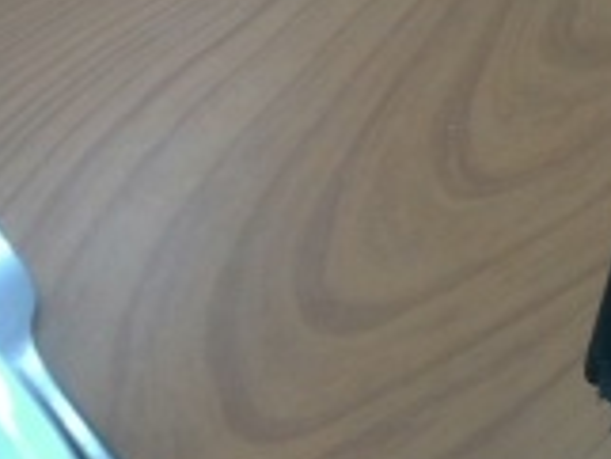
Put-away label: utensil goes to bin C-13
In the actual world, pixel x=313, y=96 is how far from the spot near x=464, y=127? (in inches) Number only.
1.4

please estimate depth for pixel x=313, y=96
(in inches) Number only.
7.4

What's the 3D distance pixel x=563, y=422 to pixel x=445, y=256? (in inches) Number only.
1.6

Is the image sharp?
No, the image is soft and somewhat blurry.

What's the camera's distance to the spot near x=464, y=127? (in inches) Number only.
7.7

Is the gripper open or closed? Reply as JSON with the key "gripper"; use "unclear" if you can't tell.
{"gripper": "unclear"}

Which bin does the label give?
Bin C-13

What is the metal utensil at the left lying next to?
A pale greenish-white object

